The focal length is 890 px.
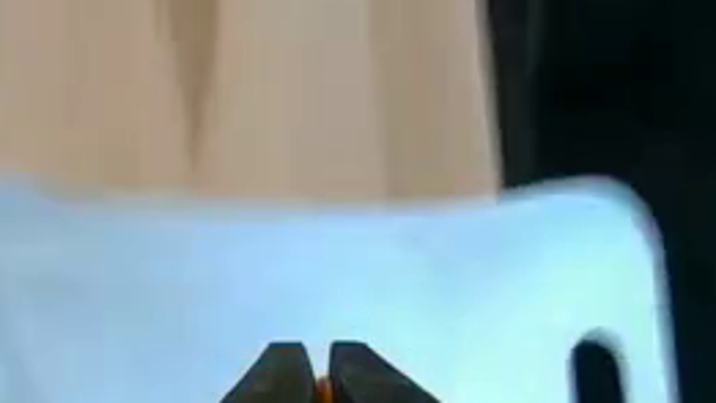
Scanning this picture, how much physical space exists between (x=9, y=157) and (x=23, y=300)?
0.039 meters

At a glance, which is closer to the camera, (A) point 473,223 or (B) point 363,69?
(A) point 473,223

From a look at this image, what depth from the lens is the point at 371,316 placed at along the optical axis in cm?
28.8

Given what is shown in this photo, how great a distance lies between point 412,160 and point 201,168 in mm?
79

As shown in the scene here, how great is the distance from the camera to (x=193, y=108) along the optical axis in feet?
0.867

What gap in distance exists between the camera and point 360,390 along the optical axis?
0.290 feet

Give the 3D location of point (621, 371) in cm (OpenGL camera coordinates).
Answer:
(7.3, -4.8, -26.0)

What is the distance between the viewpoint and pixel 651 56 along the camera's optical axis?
1.321ft

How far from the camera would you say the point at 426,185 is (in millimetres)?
310

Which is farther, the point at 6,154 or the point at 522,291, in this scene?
the point at 522,291

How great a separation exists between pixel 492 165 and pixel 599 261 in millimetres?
79

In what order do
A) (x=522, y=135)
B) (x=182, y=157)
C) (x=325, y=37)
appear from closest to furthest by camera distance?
(x=182, y=157) < (x=325, y=37) < (x=522, y=135)

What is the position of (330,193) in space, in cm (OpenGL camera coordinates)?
(-1.0, 0.2, -28.8)

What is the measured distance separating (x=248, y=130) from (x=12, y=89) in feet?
0.238

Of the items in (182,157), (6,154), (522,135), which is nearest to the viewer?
(6,154)

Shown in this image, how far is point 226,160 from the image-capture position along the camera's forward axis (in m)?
0.268

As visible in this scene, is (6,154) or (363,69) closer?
(6,154)

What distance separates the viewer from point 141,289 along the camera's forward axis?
0.809 ft

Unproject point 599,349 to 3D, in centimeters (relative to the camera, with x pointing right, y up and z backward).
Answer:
(6.9, -4.3, -26.7)

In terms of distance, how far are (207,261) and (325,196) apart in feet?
0.156

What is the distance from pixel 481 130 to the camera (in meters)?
0.328

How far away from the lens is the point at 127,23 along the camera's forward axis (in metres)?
0.256
